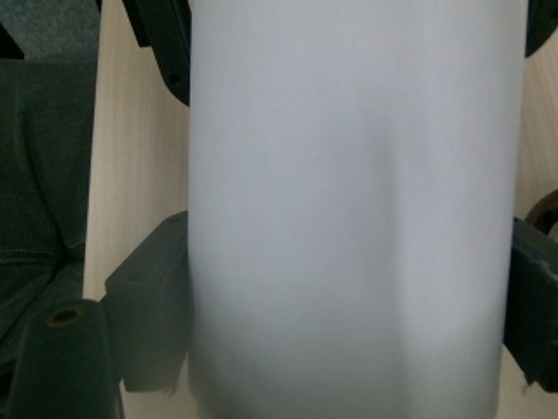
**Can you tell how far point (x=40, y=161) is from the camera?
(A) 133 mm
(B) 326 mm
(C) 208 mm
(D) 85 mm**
(B)

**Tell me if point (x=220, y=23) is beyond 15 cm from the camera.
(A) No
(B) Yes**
(A)

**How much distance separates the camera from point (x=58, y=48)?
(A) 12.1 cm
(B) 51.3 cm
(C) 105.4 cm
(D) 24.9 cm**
(C)

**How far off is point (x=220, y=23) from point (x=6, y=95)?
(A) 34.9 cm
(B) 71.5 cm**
(A)

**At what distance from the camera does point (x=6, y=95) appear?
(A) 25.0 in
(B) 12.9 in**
(B)

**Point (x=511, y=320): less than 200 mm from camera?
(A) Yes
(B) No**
(A)

